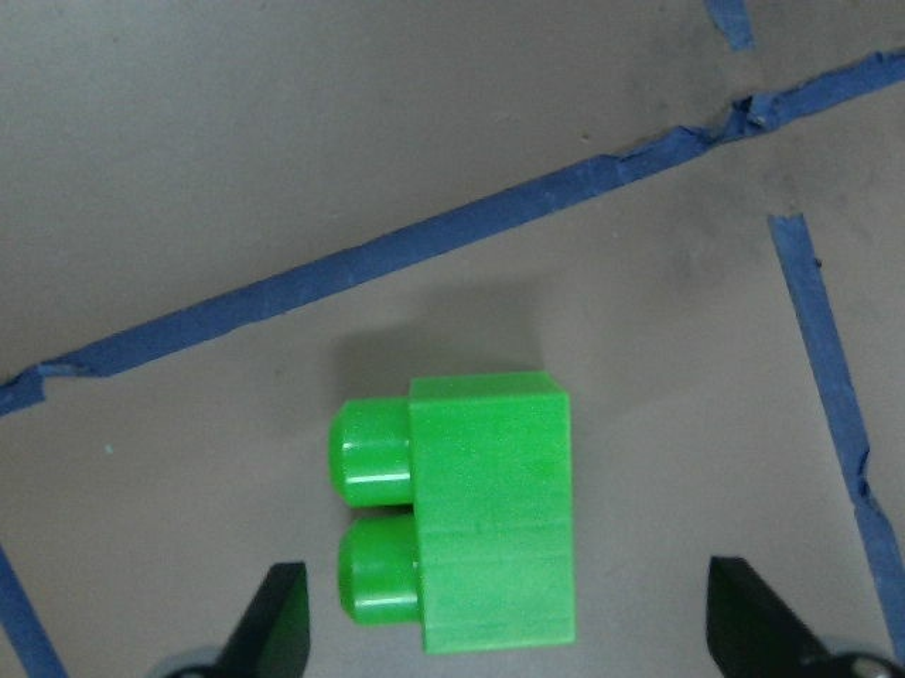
To land the fingertips on the green block, translate the gripper 0.7 cm to the left, 0.4 cm up and 0.4 cm back.
